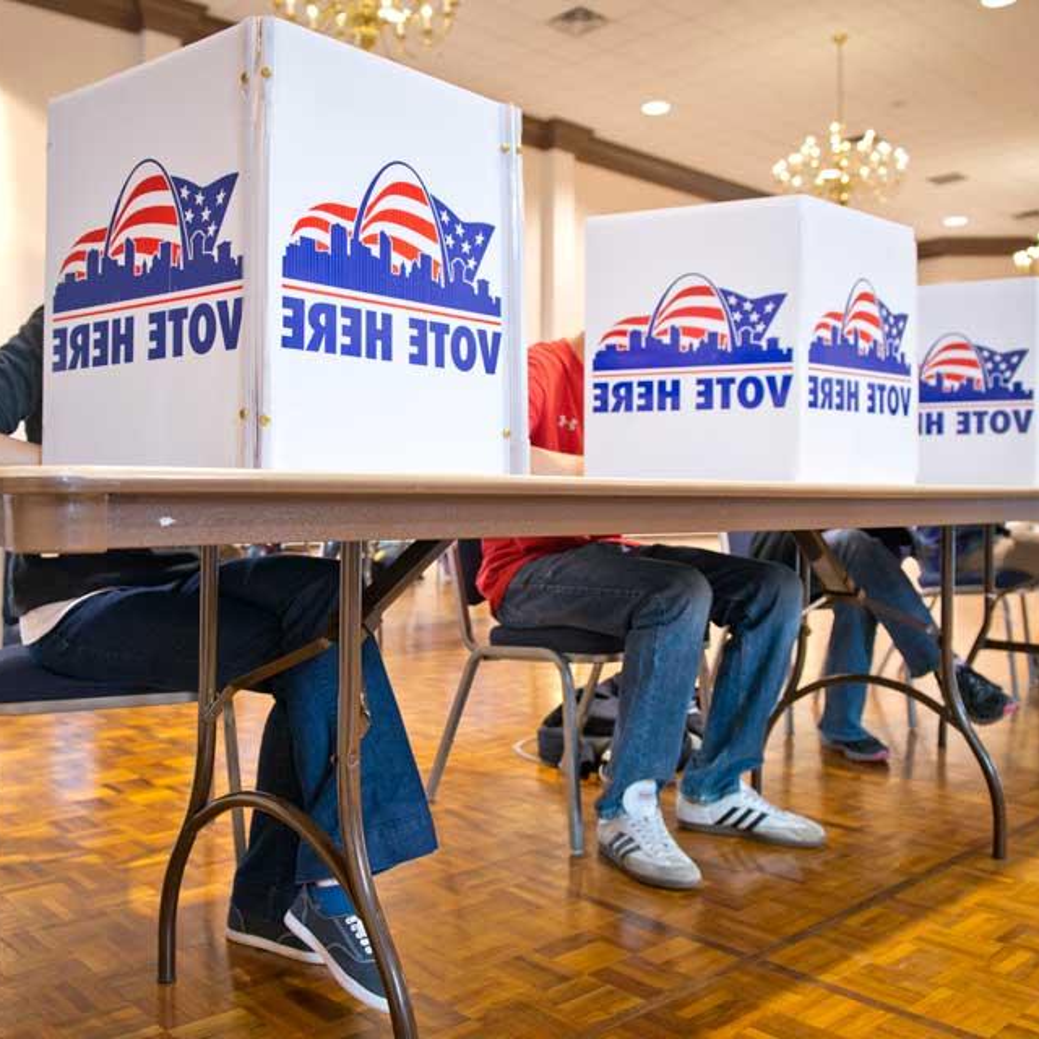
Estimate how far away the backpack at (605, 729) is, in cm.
230.1
